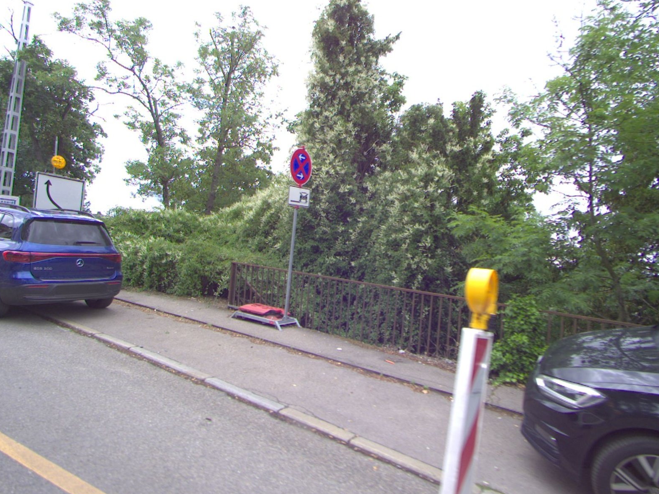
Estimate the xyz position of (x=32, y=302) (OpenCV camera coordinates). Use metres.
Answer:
(-4.27, 0.77, 6.03)

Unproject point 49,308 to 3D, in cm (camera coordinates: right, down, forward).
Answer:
(-489, 104, 731)

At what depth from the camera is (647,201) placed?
790 cm

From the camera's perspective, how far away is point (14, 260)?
19.9 feet

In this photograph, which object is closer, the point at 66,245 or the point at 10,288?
the point at 10,288

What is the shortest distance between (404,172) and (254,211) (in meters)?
4.44

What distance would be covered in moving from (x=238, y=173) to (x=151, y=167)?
167 inches

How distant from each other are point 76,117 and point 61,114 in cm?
119

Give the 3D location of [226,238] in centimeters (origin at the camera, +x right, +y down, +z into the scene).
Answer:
(-297, -22, 1209)

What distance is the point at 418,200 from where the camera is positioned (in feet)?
26.9

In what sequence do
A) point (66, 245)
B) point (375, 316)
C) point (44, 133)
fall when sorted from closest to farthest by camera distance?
point (66, 245)
point (375, 316)
point (44, 133)

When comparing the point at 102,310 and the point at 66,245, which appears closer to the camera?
the point at 66,245

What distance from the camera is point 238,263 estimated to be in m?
8.64

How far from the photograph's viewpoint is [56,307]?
741cm

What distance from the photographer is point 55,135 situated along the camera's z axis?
17236 millimetres

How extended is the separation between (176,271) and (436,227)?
5814 millimetres

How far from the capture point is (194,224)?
12.3 m

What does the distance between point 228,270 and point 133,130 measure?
10.7m

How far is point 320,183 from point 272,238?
2153 mm

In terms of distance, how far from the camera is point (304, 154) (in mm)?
7077

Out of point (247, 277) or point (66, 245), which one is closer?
point (66, 245)

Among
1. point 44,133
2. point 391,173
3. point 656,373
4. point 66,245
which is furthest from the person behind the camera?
point 44,133

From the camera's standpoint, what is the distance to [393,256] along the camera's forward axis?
27.1 ft
